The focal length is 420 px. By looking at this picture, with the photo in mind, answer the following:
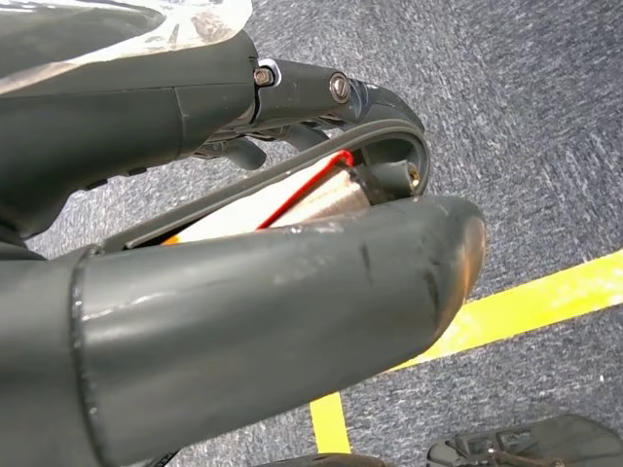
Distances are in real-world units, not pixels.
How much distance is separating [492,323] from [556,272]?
8.7 cm

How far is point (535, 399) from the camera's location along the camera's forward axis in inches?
16.96

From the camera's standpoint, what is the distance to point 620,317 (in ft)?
1.347

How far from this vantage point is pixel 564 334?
0.432 m

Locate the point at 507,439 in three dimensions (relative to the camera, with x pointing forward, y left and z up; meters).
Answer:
(0.426, -0.202, -0.212)

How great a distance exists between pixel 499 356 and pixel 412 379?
0.345 feet

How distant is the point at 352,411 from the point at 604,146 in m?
0.426

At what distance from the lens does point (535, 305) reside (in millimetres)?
453

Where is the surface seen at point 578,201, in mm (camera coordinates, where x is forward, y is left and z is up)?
(456, -292, 35)

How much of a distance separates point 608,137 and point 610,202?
7.5 cm

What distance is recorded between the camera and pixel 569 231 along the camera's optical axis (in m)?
0.453

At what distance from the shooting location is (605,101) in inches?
18.37

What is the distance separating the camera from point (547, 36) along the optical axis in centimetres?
51.9

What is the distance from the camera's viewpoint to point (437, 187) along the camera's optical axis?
21.53 inches

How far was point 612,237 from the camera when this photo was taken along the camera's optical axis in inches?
16.93

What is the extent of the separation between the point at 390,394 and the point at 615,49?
1.575ft

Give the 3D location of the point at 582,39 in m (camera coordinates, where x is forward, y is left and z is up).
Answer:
(0.498, -0.323, 0.232)

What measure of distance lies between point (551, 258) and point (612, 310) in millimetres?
76
